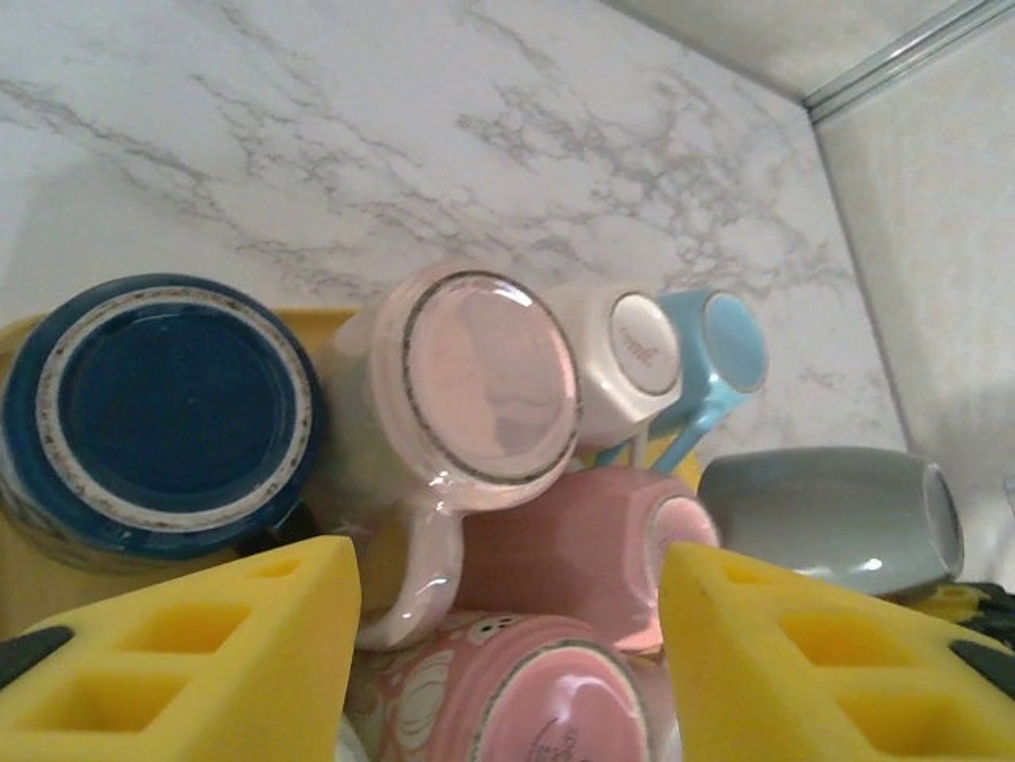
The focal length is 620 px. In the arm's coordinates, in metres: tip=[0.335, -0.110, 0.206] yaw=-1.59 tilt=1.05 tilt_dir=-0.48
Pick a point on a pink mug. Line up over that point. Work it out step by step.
Pink mug: at (579, 551)
Where the gripper would land: (207, 594)
Offset right in the image ≈ 0.107 m
Offset up in the image ≈ 0.018 m
Image right, in the arm's axes = (cos(yaw), sin(yaw)) = (cos(-1.59), sin(-1.59)) = (-0.019, -1.000)
Image up, in the arm's axes = (-sin(yaw), cos(yaw)) = (1.000, -0.019)
Move = offset right · image right + offset up · image up = 0.107 · (-0.019, -1.000) + 0.018 · (1.000, -0.019) = (0.016, -0.107) m
Target = tip + move = (0.335, -0.110) + (0.016, -0.107) = (0.351, -0.217) m
Length of the move = √(0.016² + (-0.107)²) = 0.108 m
Lined up already (within 0.02 m)? 0.108 ≥ 0.02, so no
